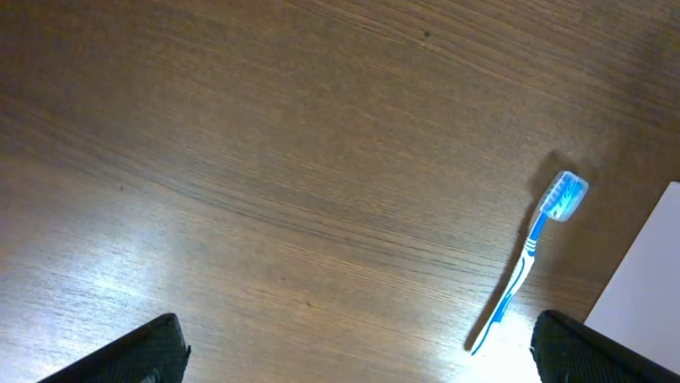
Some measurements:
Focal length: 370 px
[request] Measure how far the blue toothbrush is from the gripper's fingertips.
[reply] approx. 241 mm
